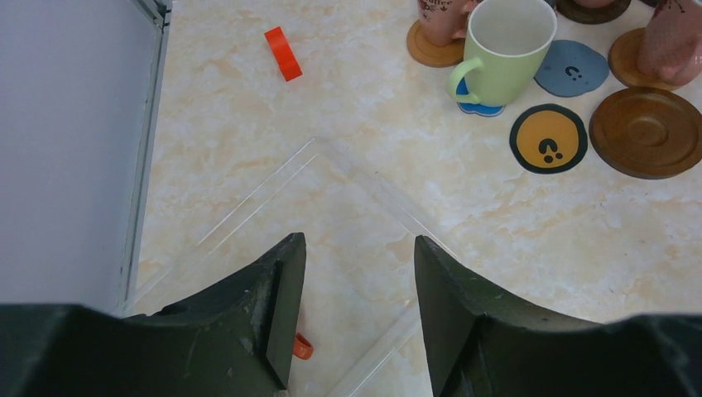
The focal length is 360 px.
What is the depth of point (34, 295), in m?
0.371
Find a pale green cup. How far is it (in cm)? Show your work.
Pixel: (510, 35)
Opposite edges: (466, 40), (540, 63)
Apparent size = sqrt((540 - 466)^2 + (63 - 40)^2) = 77 px
Physical size: about 7.6 cm
Distance from the camera = focal length * physical size / apparent size = 360 * 7.6 / 77 = 35.5 cm
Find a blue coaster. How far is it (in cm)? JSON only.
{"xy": [574, 70], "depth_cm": 42.9}
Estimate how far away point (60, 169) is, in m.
0.418
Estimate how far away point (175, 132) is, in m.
0.495
